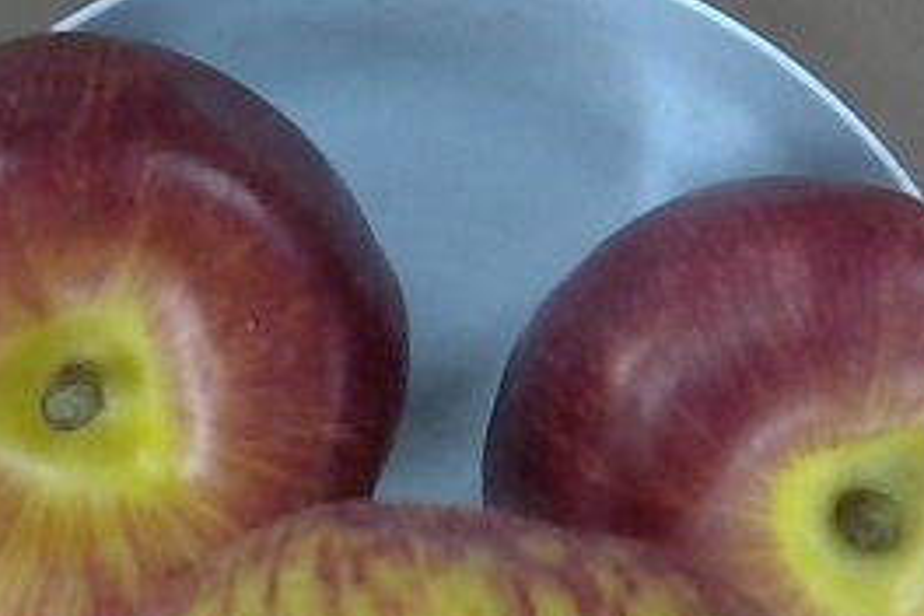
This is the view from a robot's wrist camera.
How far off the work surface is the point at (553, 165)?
0 millimetres

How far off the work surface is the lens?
245 millimetres

